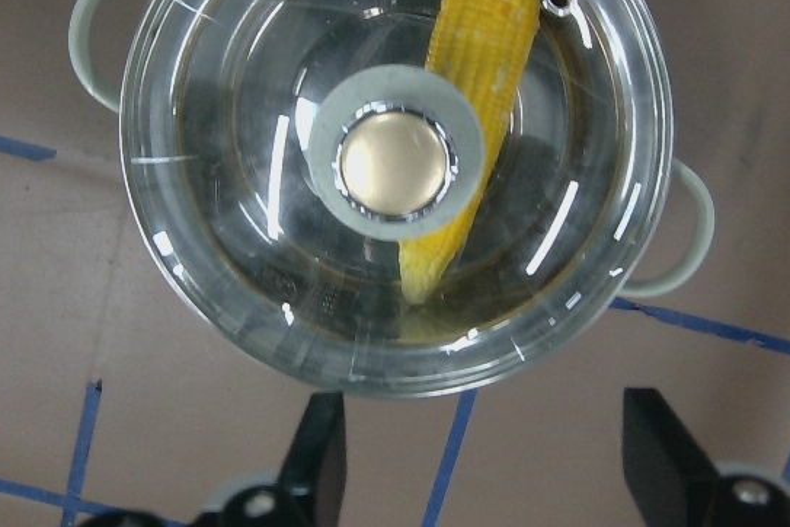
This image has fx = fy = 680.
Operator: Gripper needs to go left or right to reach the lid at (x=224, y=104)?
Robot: Left for the lid at (x=224, y=104).
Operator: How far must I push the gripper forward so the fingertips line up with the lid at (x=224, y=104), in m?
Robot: Approx. 0.187 m.
